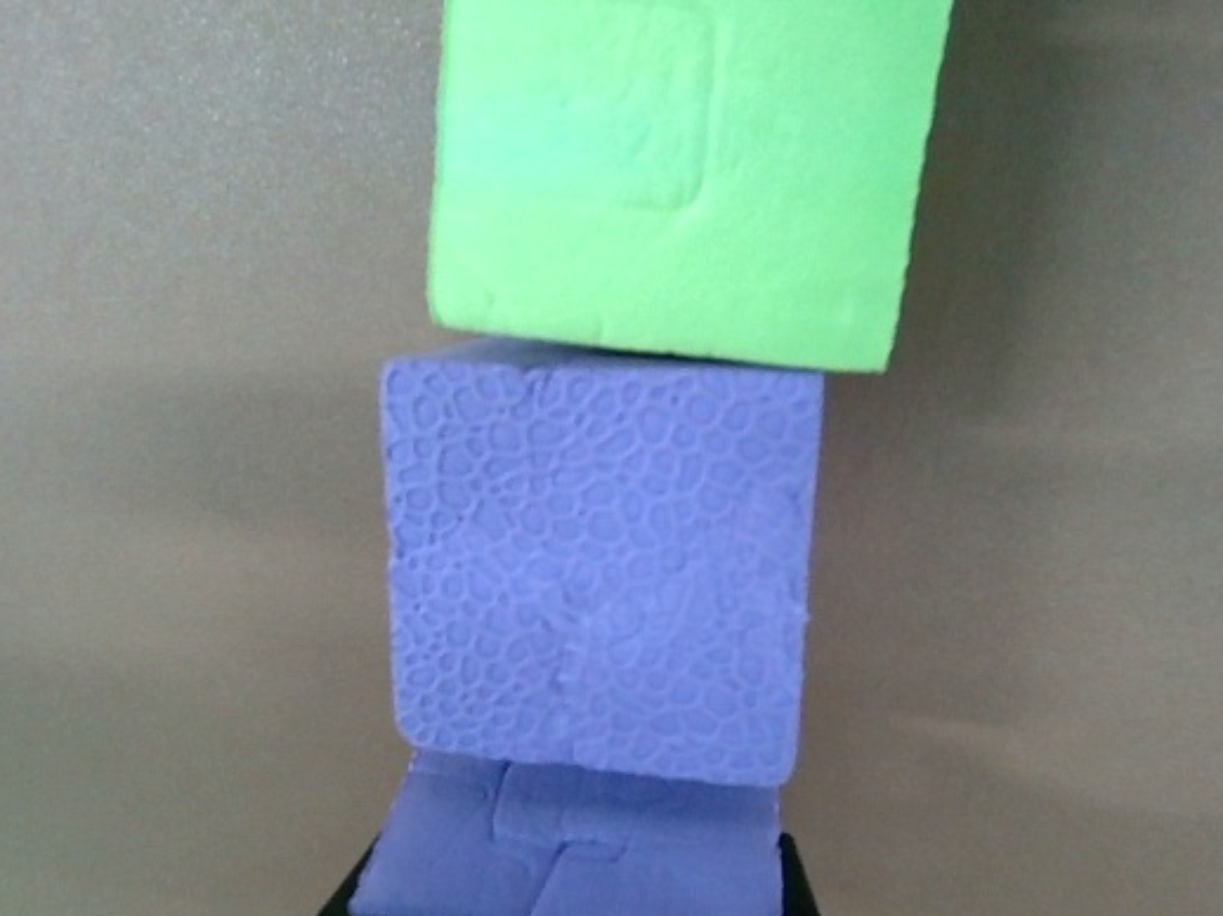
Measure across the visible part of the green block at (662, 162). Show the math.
True size ~ 5.7 cm
Edges: (440, 150), (919, 177)
Apparent size = sqrt((919 - 440)**2 + (177 - 150)**2) = 480 px
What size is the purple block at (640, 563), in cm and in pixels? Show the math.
True size ~ 5.7 cm
Edges: (392, 546), (807, 575)
Apparent size = sqrt((807 - 392)**2 + (575 - 546)**2) = 416 px
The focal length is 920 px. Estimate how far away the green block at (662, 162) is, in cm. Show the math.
Depth = focal length * true size / apparent size = 920 * 5.7 / 480 = 10.9 cm
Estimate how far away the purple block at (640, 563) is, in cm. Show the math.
Depth = focal length * true size / apparent size = 920 * 5.7 / 416 = 12.6 cm
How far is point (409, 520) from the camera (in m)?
0.12
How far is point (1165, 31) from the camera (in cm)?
14.4
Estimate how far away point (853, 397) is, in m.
0.17
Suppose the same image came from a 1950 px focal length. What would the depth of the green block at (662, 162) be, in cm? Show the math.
Depth = focal length * true size / apparent size = 1950 * 5.7 / 480 = 23.2 cm
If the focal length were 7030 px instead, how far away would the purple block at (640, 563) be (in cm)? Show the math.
Depth = focal length * true size / apparent size = 7030 * 5.7 / 416 = 96.3 cm
